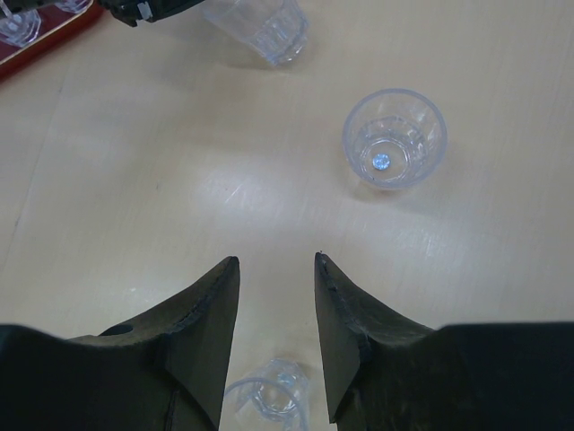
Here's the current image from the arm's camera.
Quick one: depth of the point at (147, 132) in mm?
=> 331 millimetres.
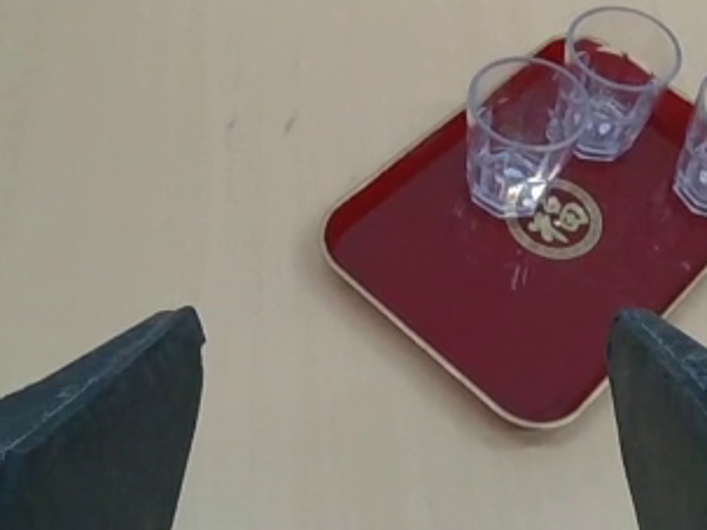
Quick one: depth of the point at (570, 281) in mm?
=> 482 millimetres.
